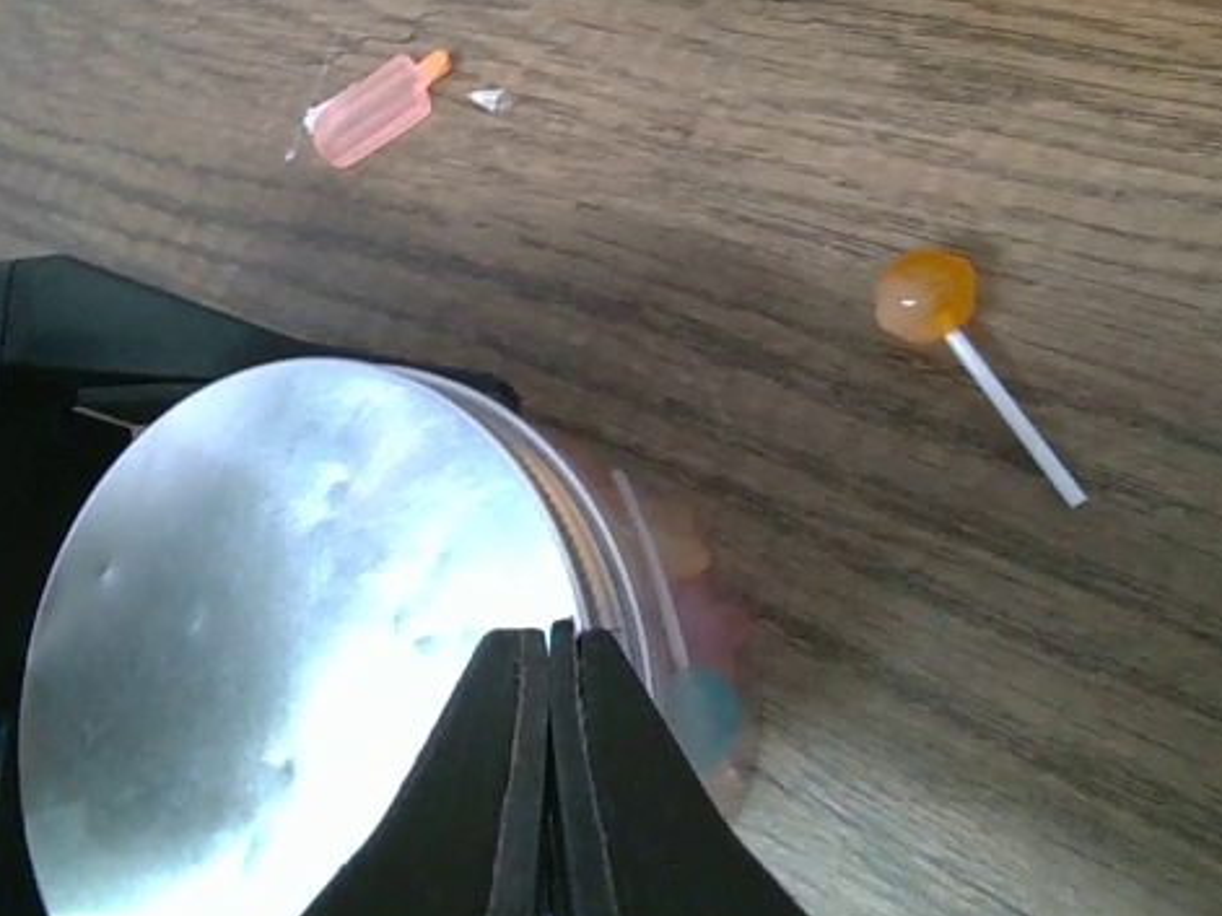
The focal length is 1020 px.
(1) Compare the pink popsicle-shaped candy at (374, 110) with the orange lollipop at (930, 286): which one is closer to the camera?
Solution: the orange lollipop
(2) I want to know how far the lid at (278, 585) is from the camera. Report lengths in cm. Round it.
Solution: 12 cm
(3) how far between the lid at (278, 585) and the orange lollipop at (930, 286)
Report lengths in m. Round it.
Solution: 0.10 m
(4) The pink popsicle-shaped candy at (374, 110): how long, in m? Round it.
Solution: 0.04 m
